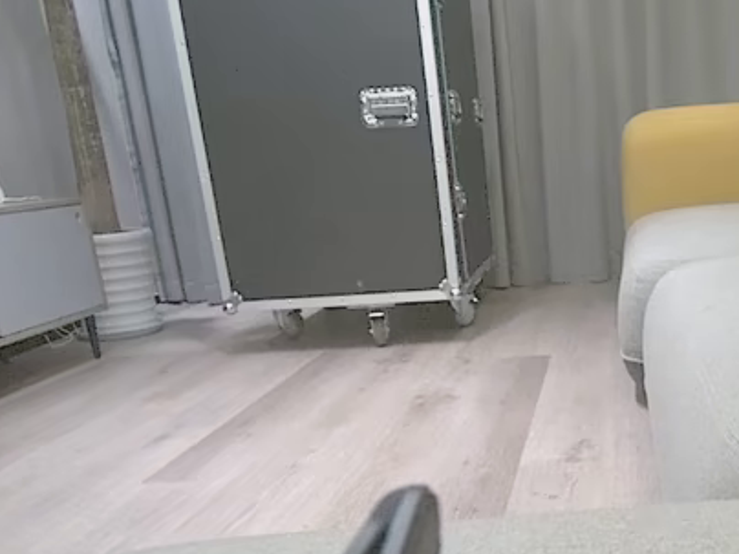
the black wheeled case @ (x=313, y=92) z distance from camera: 2.81 m
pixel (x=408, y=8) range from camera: 2.72 m
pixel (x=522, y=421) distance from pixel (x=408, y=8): 1.33 m
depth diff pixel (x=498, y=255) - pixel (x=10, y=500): 2.08 m
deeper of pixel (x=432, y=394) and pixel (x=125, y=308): pixel (x=125, y=308)
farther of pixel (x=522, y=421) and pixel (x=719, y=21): pixel (x=719, y=21)
